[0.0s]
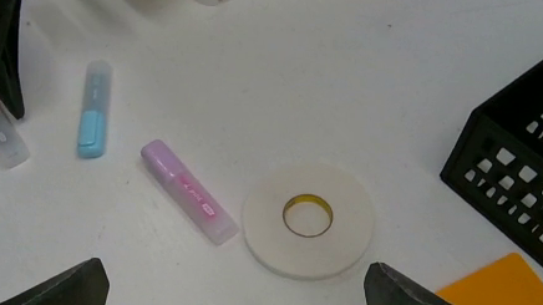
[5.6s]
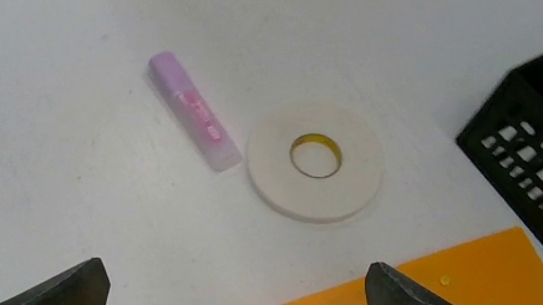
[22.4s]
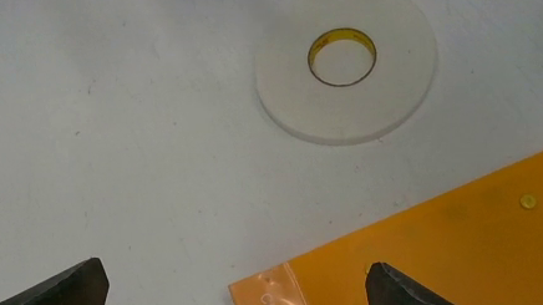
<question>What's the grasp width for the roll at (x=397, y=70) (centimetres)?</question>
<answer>I'd say 11 centimeters.</answer>
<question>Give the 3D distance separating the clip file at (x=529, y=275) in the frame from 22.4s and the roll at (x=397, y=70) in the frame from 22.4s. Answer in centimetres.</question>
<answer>14 centimeters or so.</answer>
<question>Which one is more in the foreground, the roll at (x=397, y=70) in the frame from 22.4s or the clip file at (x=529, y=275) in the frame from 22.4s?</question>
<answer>The clip file, I think.</answer>
